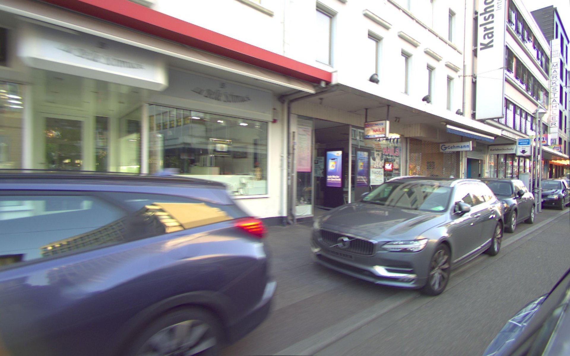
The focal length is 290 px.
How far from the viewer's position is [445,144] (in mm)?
13589

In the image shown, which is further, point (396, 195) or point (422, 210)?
point (396, 195)

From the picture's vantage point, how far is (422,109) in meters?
9.26

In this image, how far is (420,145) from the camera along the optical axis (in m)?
13.2

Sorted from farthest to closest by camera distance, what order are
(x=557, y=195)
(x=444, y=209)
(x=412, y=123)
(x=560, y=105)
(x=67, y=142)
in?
(x=560, y=105) > (x=557, y=195) > (x=412, y=123) > (x=67, y=142) > (x=444, y=209)

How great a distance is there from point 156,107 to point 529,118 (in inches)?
1252

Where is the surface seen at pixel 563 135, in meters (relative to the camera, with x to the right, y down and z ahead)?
(36.96, -4.94, 38.67)

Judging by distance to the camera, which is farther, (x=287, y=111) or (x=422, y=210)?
(x=287, y=111)

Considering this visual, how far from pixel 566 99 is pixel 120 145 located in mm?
53161

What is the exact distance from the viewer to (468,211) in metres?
4.45

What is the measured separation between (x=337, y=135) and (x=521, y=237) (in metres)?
7.31

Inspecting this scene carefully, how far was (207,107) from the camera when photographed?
6.32 metres

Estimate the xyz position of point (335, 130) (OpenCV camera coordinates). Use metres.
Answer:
(2.08, -1.66, 11.41)

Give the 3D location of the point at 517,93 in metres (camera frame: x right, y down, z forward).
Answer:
(19.02, -6.29, 23.67)

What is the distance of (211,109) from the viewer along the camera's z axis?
20.9ft

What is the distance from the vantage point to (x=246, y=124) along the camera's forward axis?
802 cm

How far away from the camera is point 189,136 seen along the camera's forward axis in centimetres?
1106

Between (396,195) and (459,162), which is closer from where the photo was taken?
(396,195)

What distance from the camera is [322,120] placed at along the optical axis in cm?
926

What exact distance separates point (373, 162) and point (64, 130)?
9.95 metres

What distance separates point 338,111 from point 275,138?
8.77 ft

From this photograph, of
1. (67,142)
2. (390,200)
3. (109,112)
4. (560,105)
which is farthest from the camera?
(560,105)

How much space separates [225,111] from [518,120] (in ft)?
86.2
